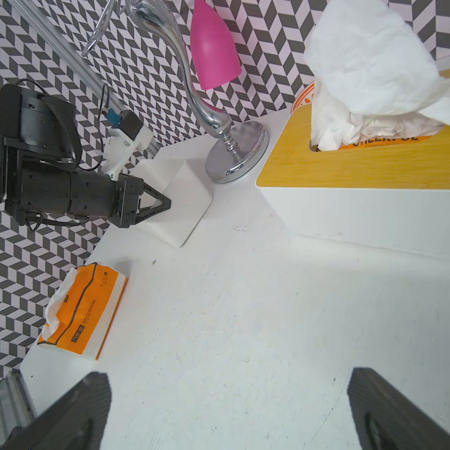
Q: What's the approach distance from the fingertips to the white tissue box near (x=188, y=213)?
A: about 36.6 centimeters
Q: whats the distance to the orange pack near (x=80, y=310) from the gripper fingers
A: about 42.3 centimeters
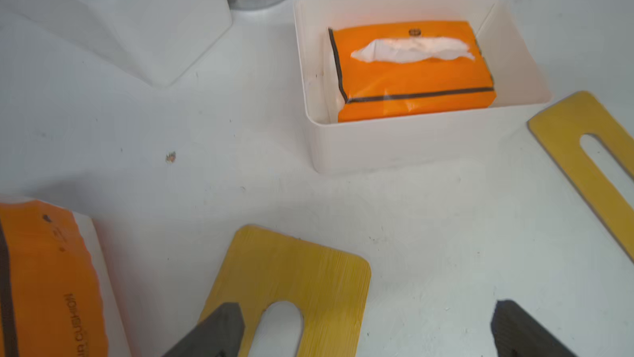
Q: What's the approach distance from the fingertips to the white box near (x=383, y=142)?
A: about 15.4 centimeters
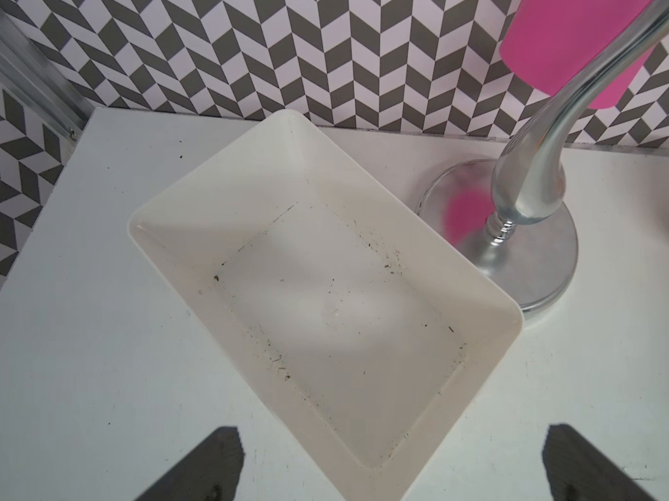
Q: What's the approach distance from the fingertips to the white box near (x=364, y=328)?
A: about 15.7 centimeters
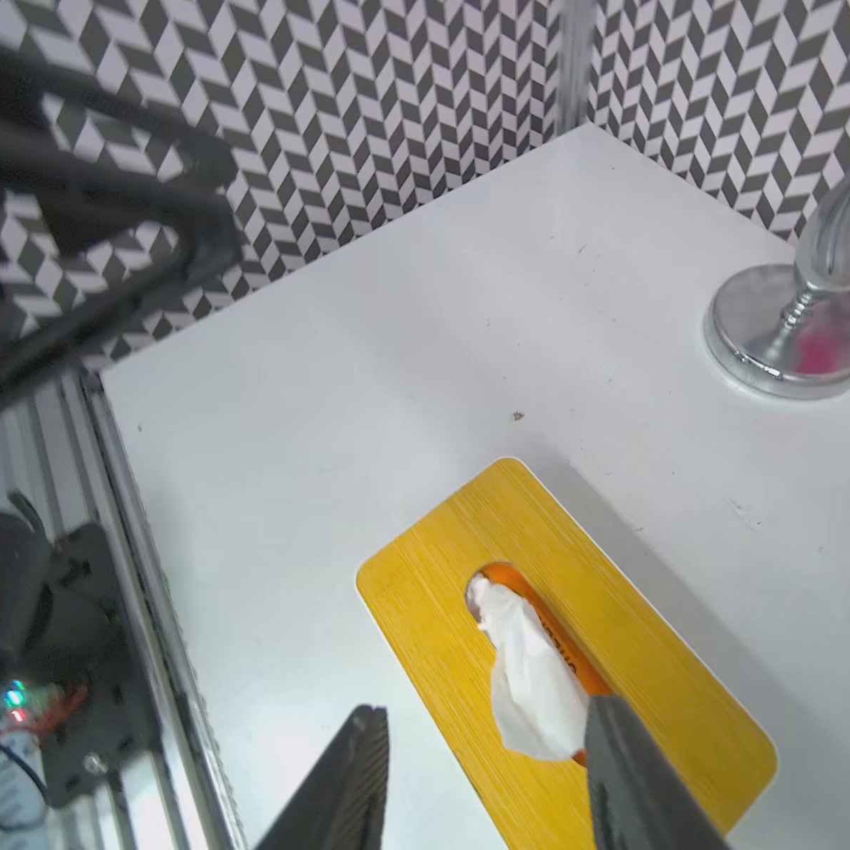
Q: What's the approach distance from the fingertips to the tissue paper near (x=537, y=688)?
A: about 8.7 centimeters
